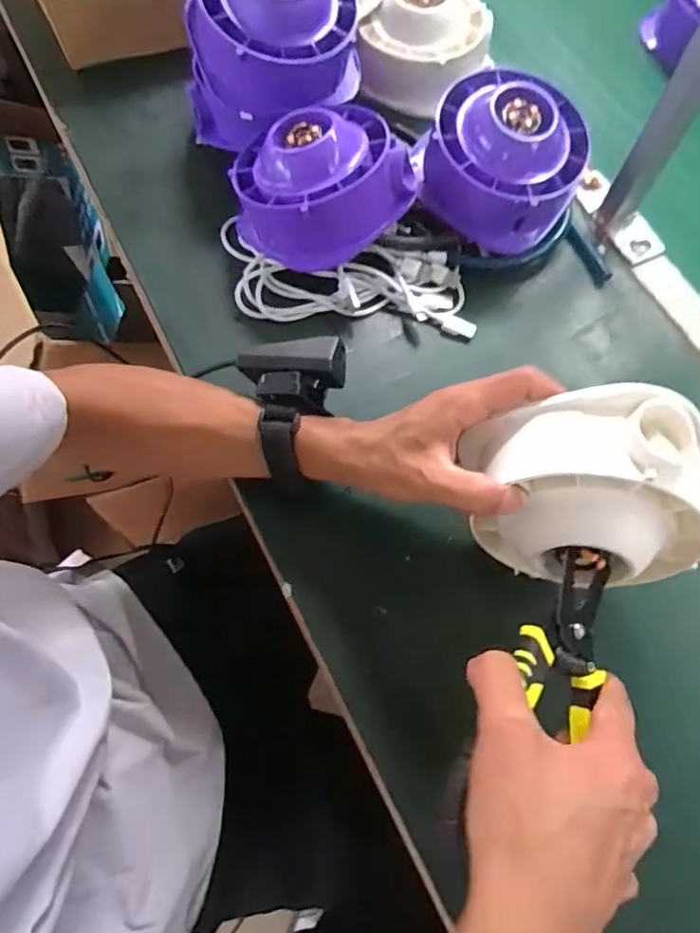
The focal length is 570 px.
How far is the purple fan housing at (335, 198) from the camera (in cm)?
47.7
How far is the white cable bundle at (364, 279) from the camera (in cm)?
48.6
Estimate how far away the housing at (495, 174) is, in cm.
48.7
